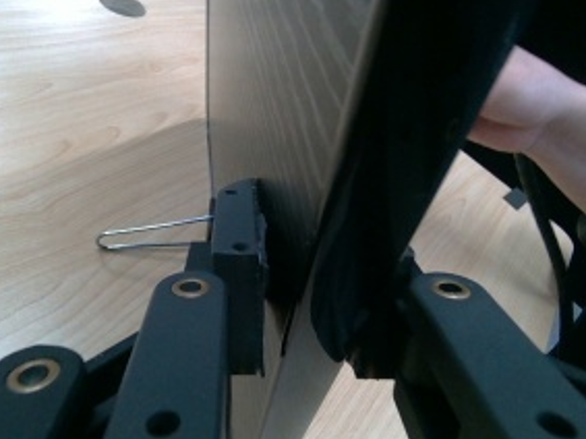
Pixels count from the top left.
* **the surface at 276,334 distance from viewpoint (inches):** 3.6
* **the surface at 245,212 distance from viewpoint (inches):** 3.9
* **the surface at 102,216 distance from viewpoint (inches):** 10.7
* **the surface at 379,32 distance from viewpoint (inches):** 1.9
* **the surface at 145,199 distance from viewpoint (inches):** 11.7
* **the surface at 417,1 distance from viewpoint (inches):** 1.8
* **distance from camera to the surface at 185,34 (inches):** 18.5
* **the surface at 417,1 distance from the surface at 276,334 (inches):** 2.6
